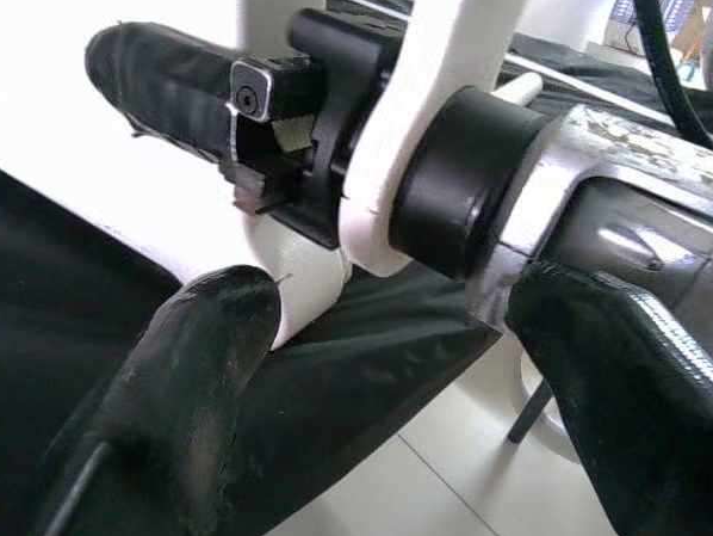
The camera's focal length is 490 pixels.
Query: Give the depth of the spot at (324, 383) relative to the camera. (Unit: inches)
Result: 8.1 inches.
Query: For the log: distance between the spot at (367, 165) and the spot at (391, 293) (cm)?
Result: 16.2 centimetres.
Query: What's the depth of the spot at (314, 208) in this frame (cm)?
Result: 11.3 centimetres.
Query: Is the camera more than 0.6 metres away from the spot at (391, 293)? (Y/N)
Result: N.
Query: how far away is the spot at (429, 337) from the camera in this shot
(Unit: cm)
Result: 23.7 centimetres.
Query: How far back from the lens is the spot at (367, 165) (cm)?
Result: 10.1 centimetres.
